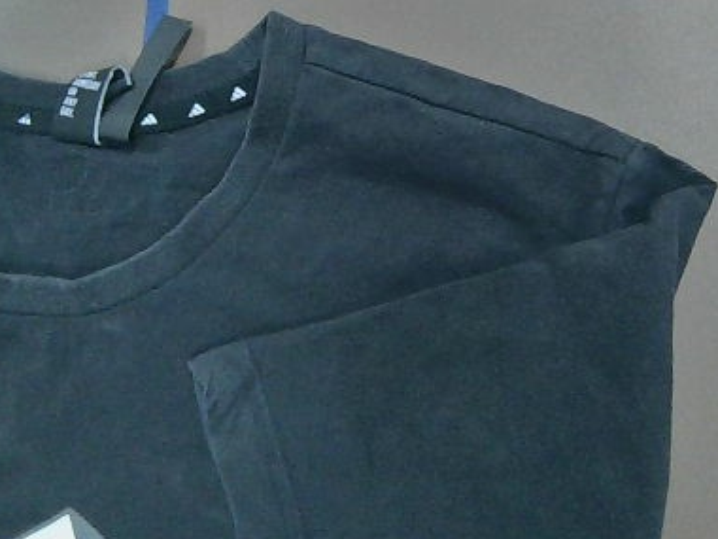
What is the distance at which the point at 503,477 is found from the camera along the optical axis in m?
0.299

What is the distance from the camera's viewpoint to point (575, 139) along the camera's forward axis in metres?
0.305

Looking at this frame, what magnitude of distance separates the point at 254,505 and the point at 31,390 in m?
0.105

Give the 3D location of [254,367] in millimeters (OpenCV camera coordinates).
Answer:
(-39, 36, 331)

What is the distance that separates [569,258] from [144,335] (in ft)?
0.542

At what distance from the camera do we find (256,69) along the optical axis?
1.120 feet

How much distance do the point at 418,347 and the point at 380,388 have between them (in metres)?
0.020

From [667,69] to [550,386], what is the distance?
120 mm

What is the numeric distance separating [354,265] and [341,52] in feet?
0.265

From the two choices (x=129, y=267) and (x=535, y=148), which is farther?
(x=129, y=267)

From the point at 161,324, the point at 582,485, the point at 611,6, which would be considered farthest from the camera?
the point at 161,324

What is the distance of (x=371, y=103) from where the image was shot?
0.321 metres

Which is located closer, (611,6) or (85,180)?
(611,6)

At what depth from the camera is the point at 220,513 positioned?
33.1cm

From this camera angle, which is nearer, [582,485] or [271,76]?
[582,485]

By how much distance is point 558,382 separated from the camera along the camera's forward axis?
0.970 ft

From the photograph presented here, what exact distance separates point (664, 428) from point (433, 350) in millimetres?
81

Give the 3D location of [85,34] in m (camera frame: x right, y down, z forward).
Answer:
(-0.117, -0.100, 0.370)

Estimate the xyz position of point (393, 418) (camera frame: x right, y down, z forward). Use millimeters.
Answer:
(12, 53, 314)

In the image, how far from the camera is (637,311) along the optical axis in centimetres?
28.2

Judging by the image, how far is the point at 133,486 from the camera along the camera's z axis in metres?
0.342

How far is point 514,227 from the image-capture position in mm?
310

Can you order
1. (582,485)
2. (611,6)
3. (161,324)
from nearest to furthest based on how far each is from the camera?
(582,485)
(611,6)
(161,324)
